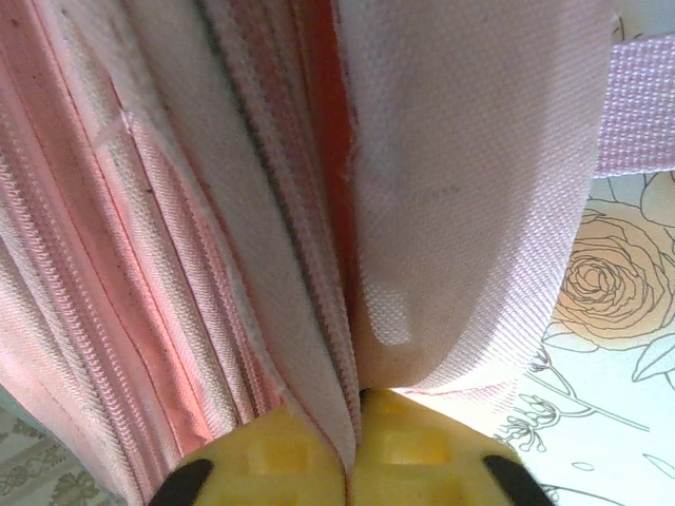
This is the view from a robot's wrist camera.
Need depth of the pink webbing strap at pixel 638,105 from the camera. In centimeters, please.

8.9 centimeters

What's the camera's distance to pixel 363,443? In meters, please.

0.067 meters

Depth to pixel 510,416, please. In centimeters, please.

14.8 centimeters

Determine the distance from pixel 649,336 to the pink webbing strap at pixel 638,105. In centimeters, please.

5.8 centimeters

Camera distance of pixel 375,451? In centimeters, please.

6.5 centimeters

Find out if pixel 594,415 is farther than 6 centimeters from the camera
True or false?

true

